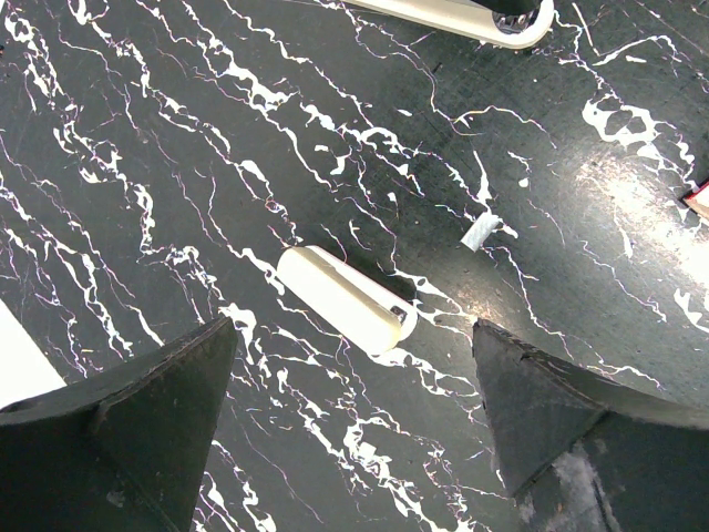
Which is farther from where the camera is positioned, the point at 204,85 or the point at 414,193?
the point at 204,85

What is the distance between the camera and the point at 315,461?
37.5 centimetres

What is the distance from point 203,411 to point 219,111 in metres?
0.306

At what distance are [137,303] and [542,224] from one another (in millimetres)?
374

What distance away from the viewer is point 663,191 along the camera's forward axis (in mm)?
256

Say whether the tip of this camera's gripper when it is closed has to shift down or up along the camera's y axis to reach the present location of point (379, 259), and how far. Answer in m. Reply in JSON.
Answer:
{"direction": "up", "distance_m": 0.027}

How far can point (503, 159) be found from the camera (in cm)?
28.6

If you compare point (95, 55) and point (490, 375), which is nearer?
point (490, 375)

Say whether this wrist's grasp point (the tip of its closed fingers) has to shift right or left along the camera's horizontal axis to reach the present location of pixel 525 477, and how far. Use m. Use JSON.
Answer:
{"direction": "right", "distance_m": 0.042}

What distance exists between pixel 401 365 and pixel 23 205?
449mm

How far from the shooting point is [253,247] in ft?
1.207

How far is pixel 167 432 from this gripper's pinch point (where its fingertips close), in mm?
68

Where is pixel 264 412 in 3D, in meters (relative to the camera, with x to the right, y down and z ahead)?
(-0.083, 0.128, 0.388)

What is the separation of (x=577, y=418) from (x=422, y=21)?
287 millimetres

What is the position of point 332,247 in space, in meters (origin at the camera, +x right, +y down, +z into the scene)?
(-0.018, -0.018, 0.340)

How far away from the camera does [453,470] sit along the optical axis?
32.9 centimetres

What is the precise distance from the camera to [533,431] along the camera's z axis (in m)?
0.098

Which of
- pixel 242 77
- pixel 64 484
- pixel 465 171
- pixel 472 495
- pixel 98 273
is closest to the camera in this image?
pixel 64 484

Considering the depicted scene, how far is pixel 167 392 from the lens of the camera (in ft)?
0.318

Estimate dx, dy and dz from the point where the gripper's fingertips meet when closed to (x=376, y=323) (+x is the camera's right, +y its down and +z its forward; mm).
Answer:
(15, 14, 127)

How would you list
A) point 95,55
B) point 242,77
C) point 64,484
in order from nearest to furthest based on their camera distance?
1. point 64,484
2. point 242,77
3. point 95,55

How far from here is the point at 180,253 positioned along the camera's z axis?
398 mm

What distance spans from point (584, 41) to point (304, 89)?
19.2 cm

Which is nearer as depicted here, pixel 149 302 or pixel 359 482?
pixel 359 482

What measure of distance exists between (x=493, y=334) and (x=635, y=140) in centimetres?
20.7

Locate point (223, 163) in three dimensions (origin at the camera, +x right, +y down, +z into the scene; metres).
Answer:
(-0.113, -0.091, 0.367)

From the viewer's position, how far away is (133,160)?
40.4 cm
